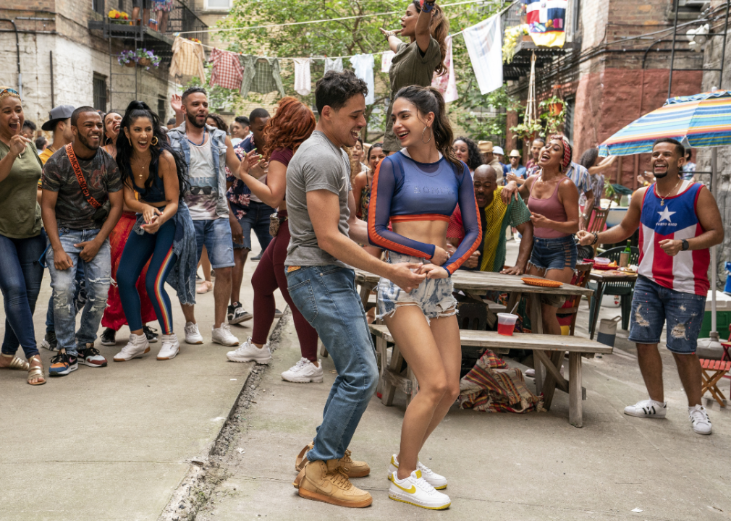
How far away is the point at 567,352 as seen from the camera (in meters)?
6.05

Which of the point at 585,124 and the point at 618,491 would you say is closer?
the point at 618,491

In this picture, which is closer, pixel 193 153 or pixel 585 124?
pixel 193 153

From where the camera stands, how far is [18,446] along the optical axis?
3.44 metres

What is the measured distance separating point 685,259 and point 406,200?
8.55 feet

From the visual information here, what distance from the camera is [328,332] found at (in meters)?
3.05

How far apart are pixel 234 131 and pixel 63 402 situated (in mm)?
6335

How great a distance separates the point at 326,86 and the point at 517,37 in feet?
52.3

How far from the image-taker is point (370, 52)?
19172 millimetres

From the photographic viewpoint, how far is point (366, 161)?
9.88m

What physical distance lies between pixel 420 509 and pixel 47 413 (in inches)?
90.6

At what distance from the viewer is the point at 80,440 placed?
3.53 m

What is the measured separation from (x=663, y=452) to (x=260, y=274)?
306 centimetres

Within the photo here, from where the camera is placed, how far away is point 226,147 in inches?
231

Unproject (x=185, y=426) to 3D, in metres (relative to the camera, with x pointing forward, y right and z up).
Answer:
(3.78, -1.03, -0.95)

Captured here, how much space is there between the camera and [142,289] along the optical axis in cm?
564

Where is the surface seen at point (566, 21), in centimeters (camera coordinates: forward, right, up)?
(1681, 509, 607)

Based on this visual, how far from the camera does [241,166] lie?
15.4 feet

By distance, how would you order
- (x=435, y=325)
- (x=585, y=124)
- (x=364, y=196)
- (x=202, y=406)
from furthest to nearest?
1. (x=585, y=124)
2. (x=364, y=196)
3. (x=202, y=406)
4. (x=435, y=325)

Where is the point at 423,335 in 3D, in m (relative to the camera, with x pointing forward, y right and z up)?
(3.11, 0.27, -0.35)

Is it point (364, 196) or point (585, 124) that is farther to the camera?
point (585, 124)

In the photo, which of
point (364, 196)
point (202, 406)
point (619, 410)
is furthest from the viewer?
point (364, 196)

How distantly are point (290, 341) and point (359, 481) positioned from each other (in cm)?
301
